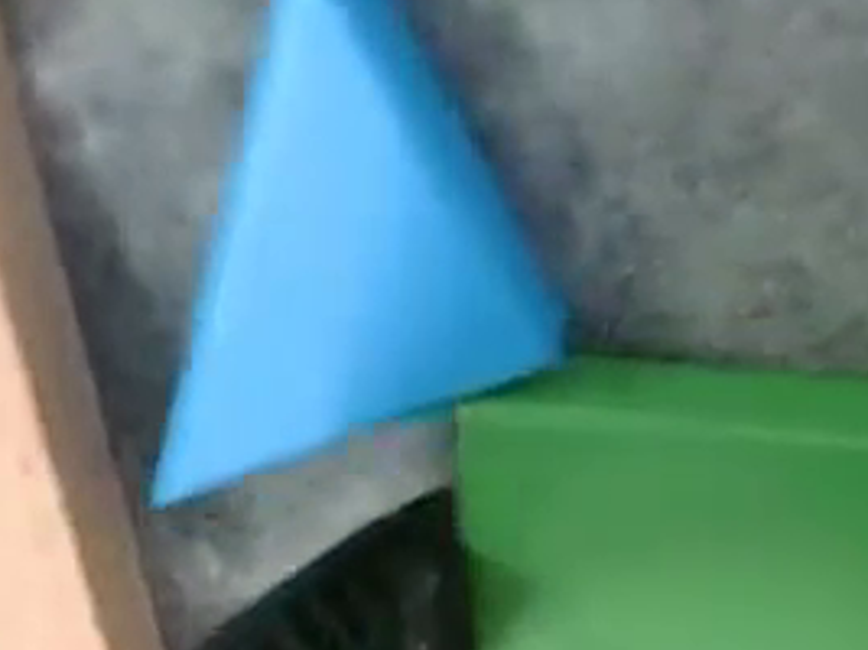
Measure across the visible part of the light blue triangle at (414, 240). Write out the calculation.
Real size ≈ 2.4 cm
Edge pixels: (223, 198), (543, 269)
Apparent size = sqrt((543 - 223)^2 + (269 - 198)^2) = 328 px
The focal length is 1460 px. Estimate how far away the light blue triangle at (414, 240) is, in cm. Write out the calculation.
Distance = focal length * real size / apparent size = 1460 * 2.4 / 328 = 10.7 cm
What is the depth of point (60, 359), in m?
0.12
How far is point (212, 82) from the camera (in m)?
0.11
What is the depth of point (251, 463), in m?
0.12
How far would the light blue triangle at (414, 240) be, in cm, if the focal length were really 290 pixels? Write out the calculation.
Distance = focal length * real size / apparent size = 290 * 2.4 / 328 = 2.1 cm
